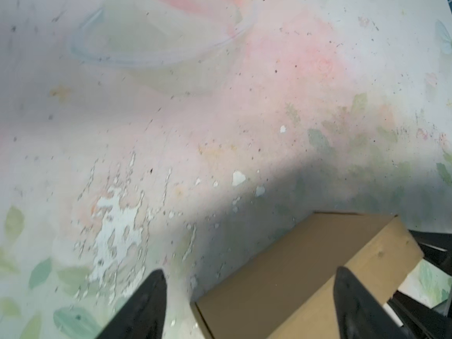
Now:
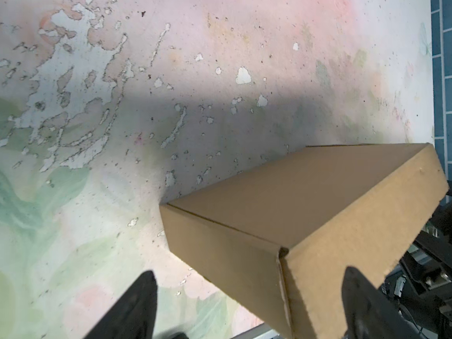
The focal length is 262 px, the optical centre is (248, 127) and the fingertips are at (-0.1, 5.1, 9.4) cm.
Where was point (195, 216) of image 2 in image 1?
[203, 323]
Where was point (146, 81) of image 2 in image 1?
[162, 217]
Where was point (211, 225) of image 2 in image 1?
[206, 334]
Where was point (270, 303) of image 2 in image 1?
out of view
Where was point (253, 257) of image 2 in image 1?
out of view
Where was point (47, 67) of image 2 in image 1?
[100, 236]
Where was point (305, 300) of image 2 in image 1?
out of view
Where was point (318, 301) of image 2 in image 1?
out of view
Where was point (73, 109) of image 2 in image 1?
[120, 256]
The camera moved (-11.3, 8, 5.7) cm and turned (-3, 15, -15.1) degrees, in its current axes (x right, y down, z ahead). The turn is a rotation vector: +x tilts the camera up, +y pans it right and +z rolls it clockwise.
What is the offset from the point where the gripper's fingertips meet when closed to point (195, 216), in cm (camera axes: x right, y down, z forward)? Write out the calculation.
Match in image 1: (203, 323)
Lens distortion: small
Corrected for the turn = (203, 323) rotated by (3, -15, 15.1) degrees = (78, 294)
Disparity in x = 78 − 195 = -117 px
Pixels from centre = 78 − 248 = -170 px
Depth = (focal length × move right − pixels from centre × move ahead) / disparity = (262 × (-11.3) − (-170) × 5.7) / (-117) = (-2960.6 − (-969)) / (-117) = -1991.6 / (-117) = 17.0 cm
Right of the camera ≈ -3.4 cm
Down from the camera ≈ 5.4 cm
Offset = (right, down, depth) − fingertips = (-3.4, 5.4, 17.0) − (-0.1, 5.1, 9.4) = (-3.3, 0.3, 7.6) cm
Between the fingers? no
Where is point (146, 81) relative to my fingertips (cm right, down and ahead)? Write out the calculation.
Match in image 1: (162, 217)
Lens distortion: small, but non-square pixels can throw off triangulation
Depth ≈ 21.9 cm
Right of the camera ≈ -8.5 cm
Down from the camera ≈ -3.6 cm
Offset = (right, down, depth) − fingertips = (-8.5, -3.6, 21.9) − (-0.1, 5.1, 9.4) = (-8.4, -8.7, 12.5) cm
Between the fingers? no
